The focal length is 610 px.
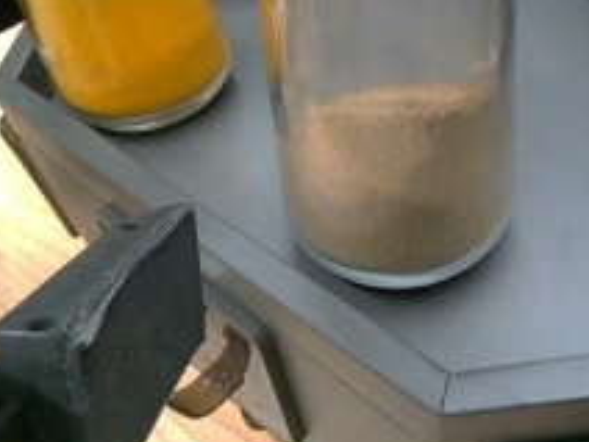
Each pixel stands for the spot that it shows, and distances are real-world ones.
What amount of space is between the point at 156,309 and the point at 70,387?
0.78 inches

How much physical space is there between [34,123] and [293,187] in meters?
0.10

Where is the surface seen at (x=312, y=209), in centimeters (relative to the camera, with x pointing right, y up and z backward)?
(0.5, 0.3, -14.9)

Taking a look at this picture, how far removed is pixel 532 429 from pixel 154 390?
78 millimetres

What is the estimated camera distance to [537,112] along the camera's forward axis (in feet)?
0.64

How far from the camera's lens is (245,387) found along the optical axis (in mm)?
206

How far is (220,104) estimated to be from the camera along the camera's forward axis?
9.02 inches

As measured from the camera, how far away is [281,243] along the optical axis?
18.2cm

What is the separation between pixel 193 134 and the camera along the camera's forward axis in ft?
0.72

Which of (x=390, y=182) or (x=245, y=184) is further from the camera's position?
(x=245, y=184)

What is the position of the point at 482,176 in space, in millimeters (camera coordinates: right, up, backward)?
(44, 10, -137)

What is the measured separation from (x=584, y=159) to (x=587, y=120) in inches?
0.75

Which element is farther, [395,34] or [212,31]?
[212,31]

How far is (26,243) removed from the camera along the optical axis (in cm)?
36.3

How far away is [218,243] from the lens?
15.6cm

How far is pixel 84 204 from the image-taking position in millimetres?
228

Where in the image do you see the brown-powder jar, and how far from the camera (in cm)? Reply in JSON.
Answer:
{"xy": [390, 82], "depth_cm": 11.7}

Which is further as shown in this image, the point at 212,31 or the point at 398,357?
the point at 212,31
